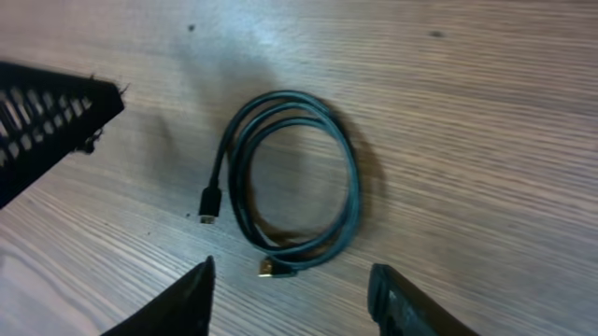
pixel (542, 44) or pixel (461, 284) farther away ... Pixel (461, 284)
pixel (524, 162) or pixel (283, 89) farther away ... Pixel (283, 89)
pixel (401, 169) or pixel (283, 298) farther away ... Pixel (283, 298)
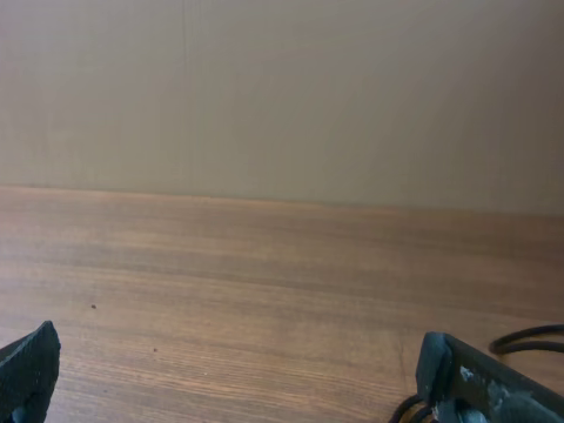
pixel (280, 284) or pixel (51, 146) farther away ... Pixel (51, 146)
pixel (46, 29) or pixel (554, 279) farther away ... Pixel (46, 29)
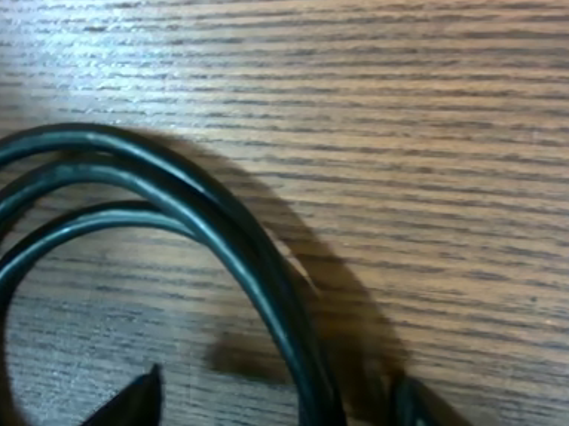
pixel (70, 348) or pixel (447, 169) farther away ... Pixel (70, 348)
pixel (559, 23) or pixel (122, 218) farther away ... Pixel (122, 218)
